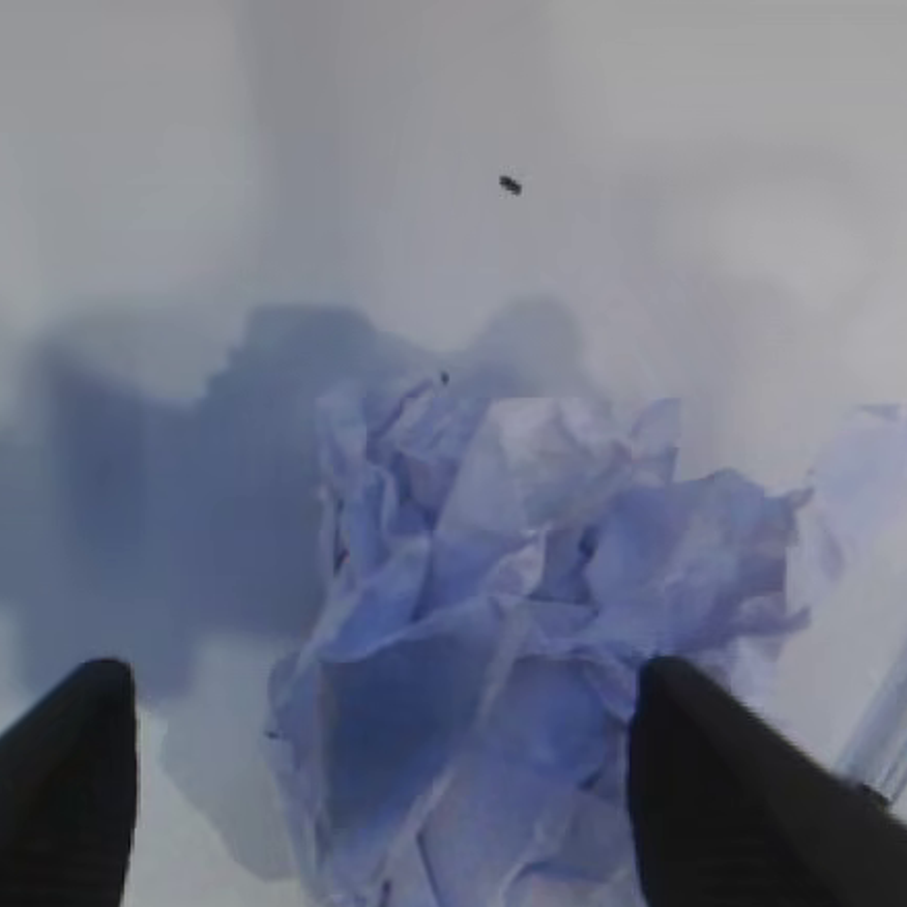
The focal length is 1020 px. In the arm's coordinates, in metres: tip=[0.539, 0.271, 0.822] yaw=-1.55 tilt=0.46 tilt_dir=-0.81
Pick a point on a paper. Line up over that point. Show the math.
Paper: at (516, 547)
Where the gripper would land: (366, 713)
Offset right in the picture: about 0.019 m
Offset up in the picture: about 0.021 m
Picture right, in the arm's axes = (cos(yaw), sin(yaw)) = (cos(-1.55), sin(-1.55)) = (0.021, -1.000)
Picture up, in the arm's axes = (-sin(yaw), cos(yaw)) = (1.000, 0.021)
Move = offset right * picture right + offset up * picture up = 0.019 * (0.021, -1.000) + 0.021 * (1.000, 0.021) = (0.021, -0.019) m
Goal = tip + move = (0.539, 0.271) + (0.021, -0.019) = (0.560, 0.252) m
Length of the move = sqrt(0.021^2 + (-0.019)^2) = 0.028 m
Already lined up (within 0.02 m)? 0.028 >= 0.02, so no
